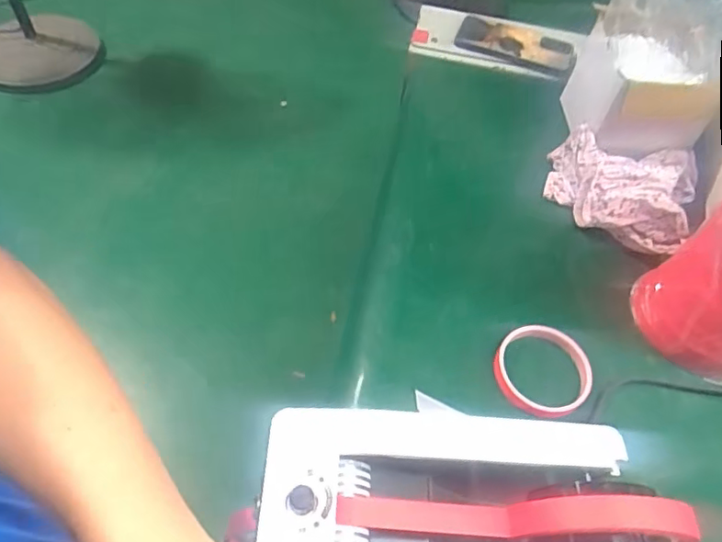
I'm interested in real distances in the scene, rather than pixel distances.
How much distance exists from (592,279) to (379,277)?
8.49 inches

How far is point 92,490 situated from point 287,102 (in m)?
1.72

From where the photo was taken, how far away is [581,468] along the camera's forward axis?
32.3 cm

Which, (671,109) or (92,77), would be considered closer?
(671,109)

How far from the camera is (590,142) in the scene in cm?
64.7

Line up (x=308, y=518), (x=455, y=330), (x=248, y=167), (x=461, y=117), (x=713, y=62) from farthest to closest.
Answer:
(x=248, y=167) → (x=461, y=117) → (x=713, y=62) → (x=455, y=330) → (x=308, y=518)

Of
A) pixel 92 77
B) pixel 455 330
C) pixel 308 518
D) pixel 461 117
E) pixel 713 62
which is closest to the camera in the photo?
pixel 308 518

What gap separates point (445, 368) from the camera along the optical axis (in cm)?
52.0

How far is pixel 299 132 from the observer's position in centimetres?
171.4

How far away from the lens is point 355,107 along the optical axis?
5.722 feet

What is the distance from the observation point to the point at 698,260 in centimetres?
49.4

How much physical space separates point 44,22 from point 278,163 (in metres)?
0.98

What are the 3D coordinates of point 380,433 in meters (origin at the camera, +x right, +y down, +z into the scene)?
(0.011, 0.093, 0.321)

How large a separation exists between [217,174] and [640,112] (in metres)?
1.22

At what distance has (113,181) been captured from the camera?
1.63 m

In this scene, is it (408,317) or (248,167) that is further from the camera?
(248,167)

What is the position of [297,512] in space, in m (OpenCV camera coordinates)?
(-0.034, 0.127, 0.296)

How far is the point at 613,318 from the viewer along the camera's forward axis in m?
0.55

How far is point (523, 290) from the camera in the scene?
1.798ft

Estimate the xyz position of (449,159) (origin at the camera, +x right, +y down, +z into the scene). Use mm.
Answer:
(105, -132, 665)

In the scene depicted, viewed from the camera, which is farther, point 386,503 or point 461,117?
point 461,117

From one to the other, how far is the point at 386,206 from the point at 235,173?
1098 mm

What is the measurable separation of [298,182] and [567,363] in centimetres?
121.7
